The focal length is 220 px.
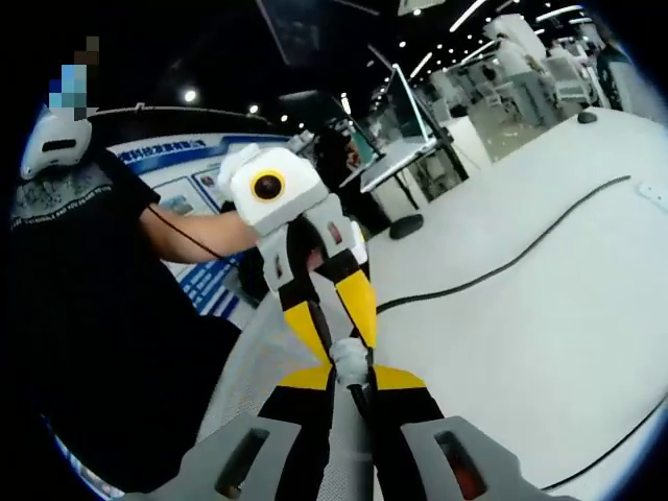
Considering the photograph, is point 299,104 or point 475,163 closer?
point 299,104

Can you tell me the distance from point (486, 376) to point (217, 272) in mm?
1761

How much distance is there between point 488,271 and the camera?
278 mm

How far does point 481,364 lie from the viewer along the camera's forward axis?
0.188 m

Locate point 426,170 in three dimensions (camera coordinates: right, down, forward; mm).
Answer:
(936, -1009, 2247)

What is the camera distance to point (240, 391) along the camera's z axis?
21.1 centimetres

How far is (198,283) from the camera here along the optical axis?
1.337 metres

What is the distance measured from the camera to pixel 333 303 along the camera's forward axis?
388 millimetres

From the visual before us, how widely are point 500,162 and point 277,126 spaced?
402.9cm

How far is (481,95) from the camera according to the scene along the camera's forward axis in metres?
3.025

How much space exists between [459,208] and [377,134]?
4.729 m

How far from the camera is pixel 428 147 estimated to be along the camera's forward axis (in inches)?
19.94

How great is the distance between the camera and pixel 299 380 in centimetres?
8.3

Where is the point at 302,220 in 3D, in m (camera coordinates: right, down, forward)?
(-0.036, -0.033, 0.184)

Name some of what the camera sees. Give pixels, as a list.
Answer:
- dark cable (360, 399)

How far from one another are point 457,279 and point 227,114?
3.308 m

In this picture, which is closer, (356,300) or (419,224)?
(356,300)

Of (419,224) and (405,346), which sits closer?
(405,346)
